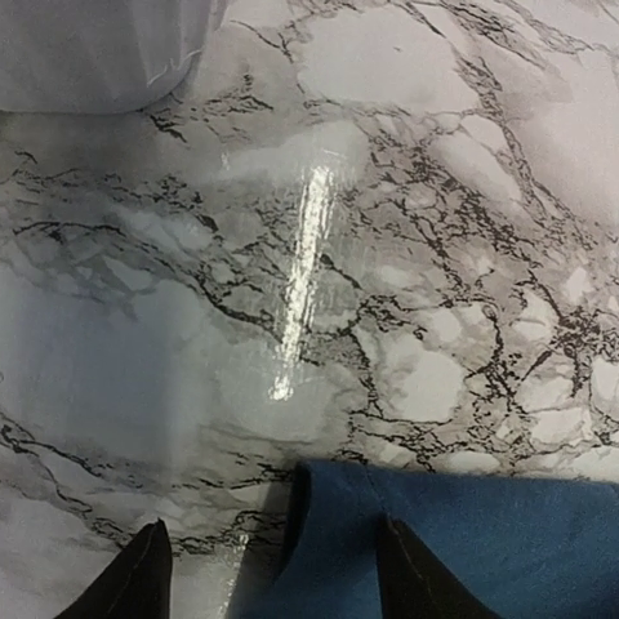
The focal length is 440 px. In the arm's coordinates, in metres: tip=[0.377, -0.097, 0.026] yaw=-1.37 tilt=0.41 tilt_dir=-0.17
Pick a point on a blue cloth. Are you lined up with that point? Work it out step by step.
Blue cloth: pixel (538, 547)
Spot straight below the gripper: (262, 505)
Gap right in the image ≈ 0.091 m
Gap up in the image ≈ -0.027 m
Image right, in the arm's axes = (cos(yaw), sin(yaw)) = (cos(-1.37), sin(-1.37)) = (0.199, -0.980)
Image up, in the arm's axes = (-sin(yaw), cos(yaw)) = (0.980, 0.199)
Move = gap right × image right + gap up × image up = 0.091 × (0.199, -0.980) + (-0.027) × (0.980, 0.199) = (-0.008, -0.095) m
Goal = tip + move = (0.377, -0.097) + (-0.008, -0.095) = (0.369, -0.192) m
Distance to move = √((-0.008)² + (-0.095)²) = 0.095 m
Lined up (within 0.02 m)? 0.095 ≥ 0.02, so no
